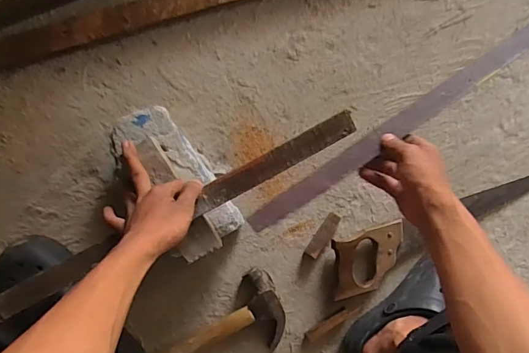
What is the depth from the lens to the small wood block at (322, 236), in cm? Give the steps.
Edge pixels: (338, 214), (308, 258)
True size across the line of sight ≈ 8.4 cm
Apparent size = √((338 - 308)² + (258 - 214)²) = 53 px
Focal length ≈ 420 px
Depth = focal length · true size / apparent size = 420 · 8.4 / 53 = 66.6 cm
